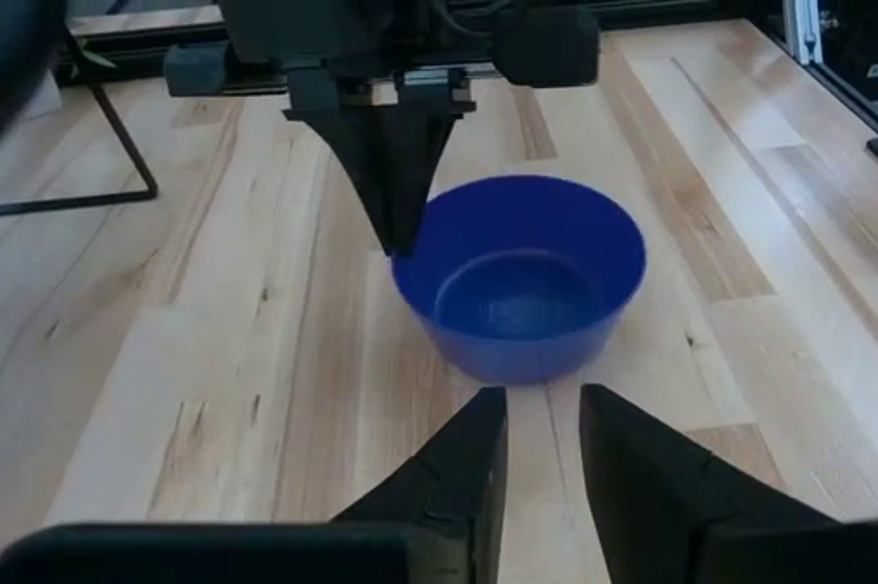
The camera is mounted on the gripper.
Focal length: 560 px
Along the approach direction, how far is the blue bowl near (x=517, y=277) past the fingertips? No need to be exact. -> 20 cm
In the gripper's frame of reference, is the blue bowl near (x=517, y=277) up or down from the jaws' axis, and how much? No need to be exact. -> 3 cm down
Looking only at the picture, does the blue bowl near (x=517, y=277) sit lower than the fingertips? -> no
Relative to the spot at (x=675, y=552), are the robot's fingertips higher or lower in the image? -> higher
